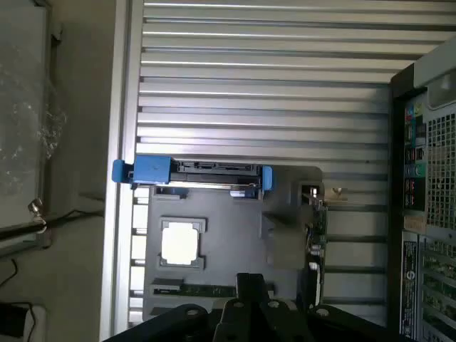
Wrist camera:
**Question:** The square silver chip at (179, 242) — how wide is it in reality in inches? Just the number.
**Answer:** 1.8

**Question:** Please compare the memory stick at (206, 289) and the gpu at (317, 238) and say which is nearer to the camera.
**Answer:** gpu

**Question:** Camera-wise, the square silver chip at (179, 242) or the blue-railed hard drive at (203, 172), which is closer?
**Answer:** blue-railed hard drive

